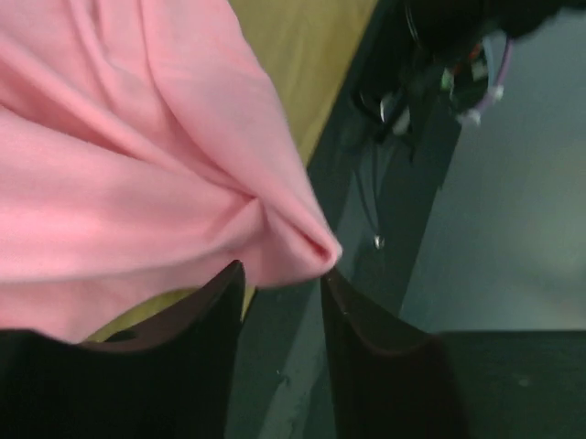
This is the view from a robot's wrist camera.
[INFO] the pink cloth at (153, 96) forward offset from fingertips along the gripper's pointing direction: 3.3 in
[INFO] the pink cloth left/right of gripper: left
